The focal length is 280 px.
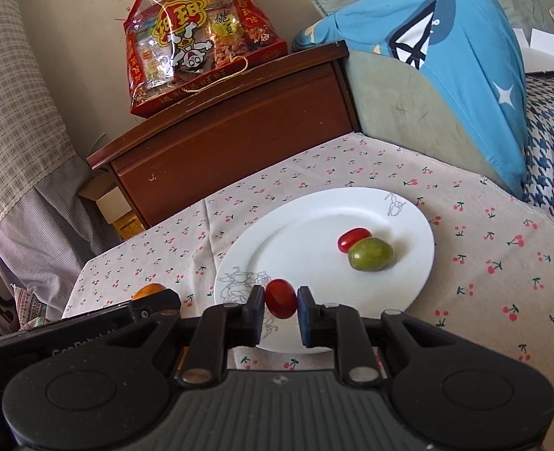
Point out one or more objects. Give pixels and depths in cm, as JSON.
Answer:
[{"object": "green fruit", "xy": [371, 253], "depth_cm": 20.6}, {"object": "white plate", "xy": [302, 236], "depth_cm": 29.0}, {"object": "red cherry tomato", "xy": [281, 298], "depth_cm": 13.3}]

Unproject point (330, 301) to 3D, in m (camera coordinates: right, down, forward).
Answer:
(0.041, 0.058, 0.211)

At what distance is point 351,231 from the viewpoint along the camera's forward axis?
23.8 cm

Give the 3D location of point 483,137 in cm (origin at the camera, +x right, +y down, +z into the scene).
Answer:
(19.8, -8.5, 20.9)

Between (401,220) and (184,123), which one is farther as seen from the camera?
(184,123)

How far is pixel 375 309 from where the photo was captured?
181 mm

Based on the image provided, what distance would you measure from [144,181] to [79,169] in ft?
1.127

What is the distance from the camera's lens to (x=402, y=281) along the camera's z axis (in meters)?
0.189

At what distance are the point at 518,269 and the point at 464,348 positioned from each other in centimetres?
16.5

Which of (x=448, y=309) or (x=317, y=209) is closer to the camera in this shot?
(x=448, y=309)

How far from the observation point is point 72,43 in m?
0.583

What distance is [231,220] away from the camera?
1.218 ft

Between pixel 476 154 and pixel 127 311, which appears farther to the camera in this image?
pixel 476 154

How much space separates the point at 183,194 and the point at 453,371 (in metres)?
0.491

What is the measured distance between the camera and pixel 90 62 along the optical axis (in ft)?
2.085

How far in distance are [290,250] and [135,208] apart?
359 millimetres

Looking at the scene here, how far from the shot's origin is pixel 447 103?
9.27 inches

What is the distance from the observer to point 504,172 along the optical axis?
0.212 meters
